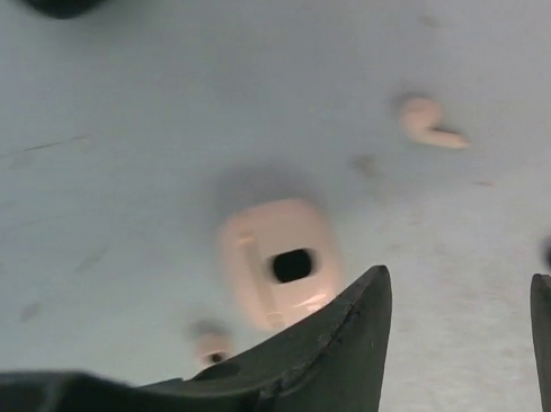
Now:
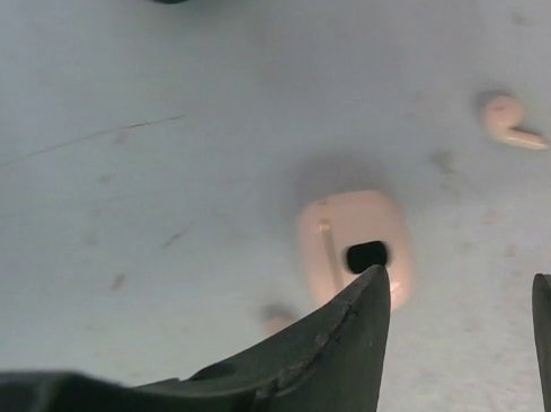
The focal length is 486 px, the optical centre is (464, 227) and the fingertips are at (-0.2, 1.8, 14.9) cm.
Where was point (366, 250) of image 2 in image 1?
[290, 259]
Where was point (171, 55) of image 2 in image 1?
[72, 73]
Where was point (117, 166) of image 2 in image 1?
[17, 191]
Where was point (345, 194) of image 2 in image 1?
[267, 204]
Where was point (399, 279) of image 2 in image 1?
[329, 285]
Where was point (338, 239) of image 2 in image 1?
[263, 250]
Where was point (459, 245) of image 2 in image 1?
[387, 248]
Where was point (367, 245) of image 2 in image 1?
[291, 254]
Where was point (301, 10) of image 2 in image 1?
[209, 21]
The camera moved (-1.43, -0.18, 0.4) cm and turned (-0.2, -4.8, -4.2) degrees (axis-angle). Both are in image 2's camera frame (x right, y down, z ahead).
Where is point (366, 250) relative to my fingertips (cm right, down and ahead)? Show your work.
Same point in image 1: (290, 259)
Lens distortion: small
Corrected for the turn = (290, 259) rotated by (0.2, 4.8, 4.2) degrees = (333, 245)
Parallax in x = 333 - 366 = -33 px
Pixels from centre = 333 - 464 = -131 px
Depth = (focal length · move right - pixels from centre · move ahead) / parallax = (486 · (-1.43) - (-131) · 0.4) / (-33) = (-694.98 - (-52.4)) / (-33) = -642.58 / (-33) = 19.5 cm
Right of the camera = (x - centre x) · depth / focal length = (366 - 464) · 19.5 / 486 = -3.9 cm
Down from the camera = (y - centre y) · depth / focal length = (250 - 227) · 19.5 / 486 = 0.9 cm
From the fingertips = (right, down, depth) - fingertips = (-3.9, 0.9, 19.5) - (-0.2, 1.8, 14.9) = (-3.7, -0.9, 4.6) cm
Would closing now pinch that exact spot? no
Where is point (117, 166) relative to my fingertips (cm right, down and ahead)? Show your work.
Same point in image 1: (17, 191)
Lens distortion: small
Corrected for the turn = (17, 191) rotated by (0.2, 4.8, 4.2) degrees = (90, 163)
Parallax in x = 90 - 117 = -27 px
Pixels from centre = 90 - 464 = -374 px
Depth = (focal length · move right - pixels from centre · move ahead) / parallax = (486 · (-1.43) - (-374) · 0.4) / (-27) = (-694.98 - (-149.6)) / (-27) = -545.38 / (-27) = 20.2 cm
Right of the camera ≈ -14.6 cm
Down from the camera ≈ -2.6 cm
From the fingertips = (right, down, depth) - fingertips = (-14.6, -2.6, 20.2) - (-0.2, 1.8, 14.9) = (-14.4, -4.4, 5.3) cm
Would closing now pinch that exact spot? no
